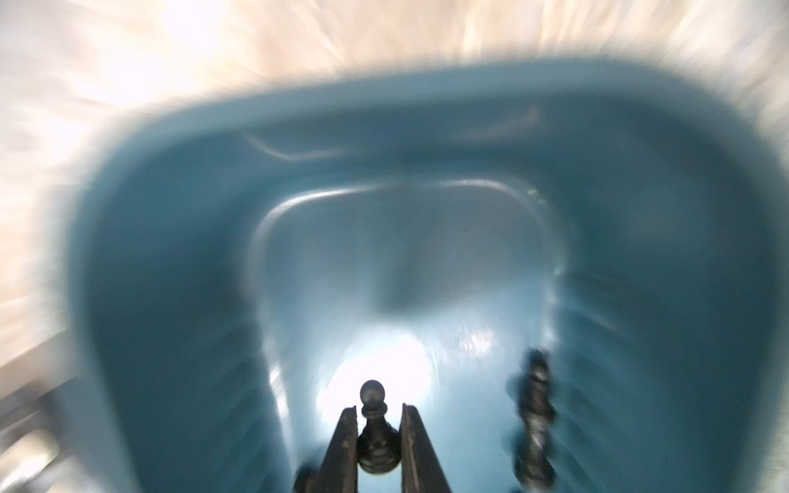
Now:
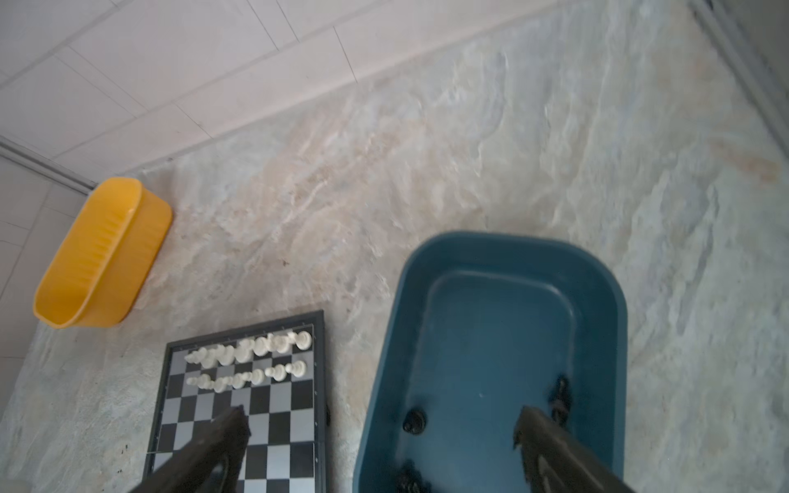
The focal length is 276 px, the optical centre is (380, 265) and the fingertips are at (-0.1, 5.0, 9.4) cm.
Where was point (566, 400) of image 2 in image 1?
[548, 409]
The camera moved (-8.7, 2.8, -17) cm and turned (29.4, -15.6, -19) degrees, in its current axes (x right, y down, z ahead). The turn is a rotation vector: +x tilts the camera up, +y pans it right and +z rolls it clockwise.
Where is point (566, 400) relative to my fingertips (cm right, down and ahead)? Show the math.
Match in image 1: (548, 409)
Lens distortion: small
With the camera's turn undone = (548, 409) rotated by (-29.4, 15.6, 19) degrees = (738, 1004)
Parallax in y = 1004 − 400 = 604 px
Pixels from centre = 1004 − 265 = 739 px
Depth = (focal length × move down − pixels from centre × move ahead) ÷ parallax = (276 × 2.8 − 739 × (-17)) ÷ 604 = (772.8 − (-12563)) ÷ 604 = 13335.8 ÷ 604 = 22.1 cm
Right of the camera ≈ 14.9 cm
Down from the camera ≈ 10.1 cm
From the fingertips = (right, down, depth) − fingertips = (14.9, 10.1, 22.1) − (-0.1, 5.0, 9.4) = (15.0, 5.1, 12.7) cm
Would closing now pinch that exact spot? no
